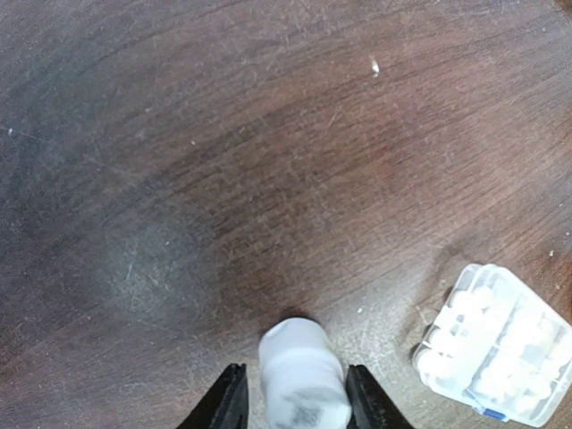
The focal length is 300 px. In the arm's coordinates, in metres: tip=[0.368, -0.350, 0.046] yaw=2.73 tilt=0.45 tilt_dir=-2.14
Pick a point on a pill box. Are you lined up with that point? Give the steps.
Pill box: at (493, 353)
Where the gripper would land: (297, 379)
Gap right in the picture ~ 0.112 m
Gap up in the picture ~ -0.017 m (measured in the arm's xy plane; from this camera angle, the point appears above the landing spot)
Picture right, in the arm's axes = (cos(yaw), sin(yaw)) = (cos(2.73), sin(2.73)) = (-0.916, 0.400)
Picture up, in the arm's axes = (-sin(yaw), cos(yaw)) = (-0.400, -0.916)
Move = gap right * picture right + gap up * picture up = 0.112 * (-0.916, 0.400) + (-0.017) * (-0.400, -0.916) = (-0.096, 0.060) m
Goal = tip + move = (0.368, -0.350) + (-0.096, 0.060) = (0.272, -0.290) m
Length of the move = sqrt((-0.096)**2 + 0.060**2) = 0.113 m
Lined up (within 0.02 m)? 0.113 >= 0.02, so no
